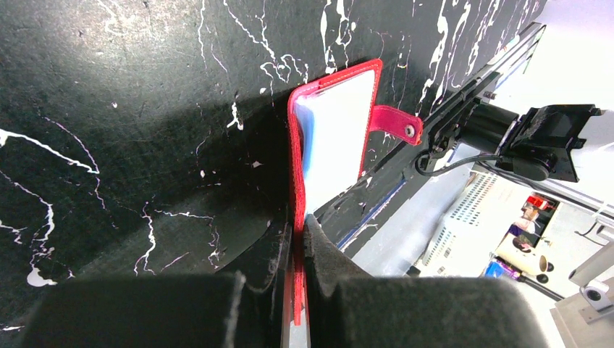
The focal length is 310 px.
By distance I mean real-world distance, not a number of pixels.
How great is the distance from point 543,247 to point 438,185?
10.086ft

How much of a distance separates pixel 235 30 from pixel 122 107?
0.05 m

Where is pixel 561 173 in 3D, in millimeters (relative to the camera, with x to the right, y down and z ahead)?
(306, -4, 364)

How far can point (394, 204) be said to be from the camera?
413mm

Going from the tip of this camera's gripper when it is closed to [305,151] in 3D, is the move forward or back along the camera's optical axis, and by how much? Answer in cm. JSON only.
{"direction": "forward", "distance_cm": 2.9}

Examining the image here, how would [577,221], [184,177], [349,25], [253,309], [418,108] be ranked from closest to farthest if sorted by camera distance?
[253,309] → [184,177] → [349,25] → [418,108] → [577,221]

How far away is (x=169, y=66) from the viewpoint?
116mm

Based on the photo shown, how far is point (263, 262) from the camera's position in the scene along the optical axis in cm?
8.4

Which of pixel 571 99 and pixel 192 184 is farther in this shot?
pixel 571 99

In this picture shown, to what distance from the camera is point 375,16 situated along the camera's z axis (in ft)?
0.63

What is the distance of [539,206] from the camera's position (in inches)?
118.16

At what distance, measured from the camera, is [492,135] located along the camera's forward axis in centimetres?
40.9

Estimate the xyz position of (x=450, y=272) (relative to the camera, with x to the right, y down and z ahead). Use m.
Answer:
(0.392, 0.252, 0.820)

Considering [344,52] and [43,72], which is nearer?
[43,72]

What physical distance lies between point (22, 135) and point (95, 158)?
0.02m

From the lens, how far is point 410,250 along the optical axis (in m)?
0.67

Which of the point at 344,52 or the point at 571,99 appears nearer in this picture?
the point at 344,52

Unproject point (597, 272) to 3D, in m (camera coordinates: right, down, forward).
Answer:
(0.669, 0.216, 0.698)

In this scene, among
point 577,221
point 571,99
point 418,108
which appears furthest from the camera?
point 577,221

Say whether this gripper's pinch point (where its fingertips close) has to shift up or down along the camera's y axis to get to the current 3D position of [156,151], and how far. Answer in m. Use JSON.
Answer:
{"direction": "up", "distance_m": 0.028}

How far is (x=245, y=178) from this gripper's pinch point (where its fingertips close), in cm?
4.4

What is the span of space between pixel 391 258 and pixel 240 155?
47.6 centimetres

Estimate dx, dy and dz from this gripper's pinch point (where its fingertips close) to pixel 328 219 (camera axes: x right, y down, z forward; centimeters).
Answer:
(2.7, 2.1, 14.2)

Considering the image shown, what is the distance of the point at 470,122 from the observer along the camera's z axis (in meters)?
0.42

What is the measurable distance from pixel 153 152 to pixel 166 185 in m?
0.02

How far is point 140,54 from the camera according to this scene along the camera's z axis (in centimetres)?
10.7
